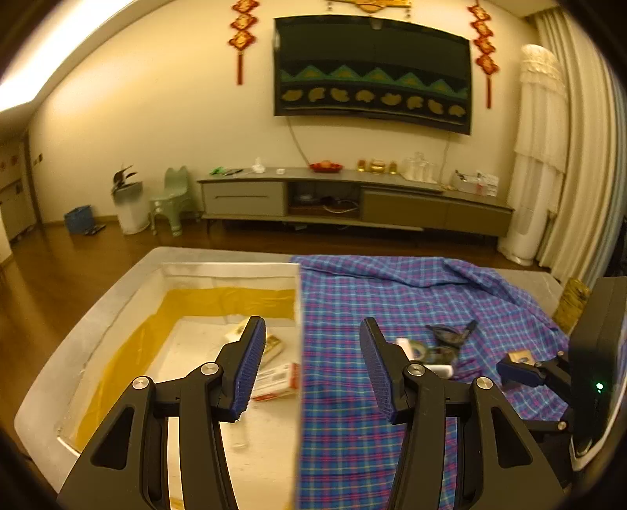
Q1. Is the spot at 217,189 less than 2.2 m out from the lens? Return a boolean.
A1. true

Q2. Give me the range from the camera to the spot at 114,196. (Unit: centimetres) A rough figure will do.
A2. 160 cm

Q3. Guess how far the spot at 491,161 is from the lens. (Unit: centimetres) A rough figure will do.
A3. 143 cm

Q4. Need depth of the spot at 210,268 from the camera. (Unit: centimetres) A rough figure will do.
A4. 33 cm

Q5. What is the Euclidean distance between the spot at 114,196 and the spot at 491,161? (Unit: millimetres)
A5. 3255 mm

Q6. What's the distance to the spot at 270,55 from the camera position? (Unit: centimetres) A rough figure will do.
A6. 129 cm

